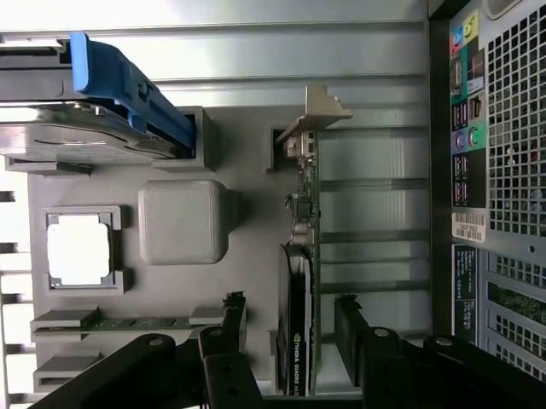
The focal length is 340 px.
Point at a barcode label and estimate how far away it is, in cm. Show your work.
Position in the image: (467, 226)
Edge pixels: (469, 214), (469, 240)
Apparent size = 240 - 214 = 26 px
True size ≈ 1.8 cm
Distance from the camera = focal length * true size / apparent size = 340 * 1.8 / 26 = 23.5 cm
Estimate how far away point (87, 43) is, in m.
0.090
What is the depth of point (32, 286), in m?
0.251
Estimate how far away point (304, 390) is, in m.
0.184
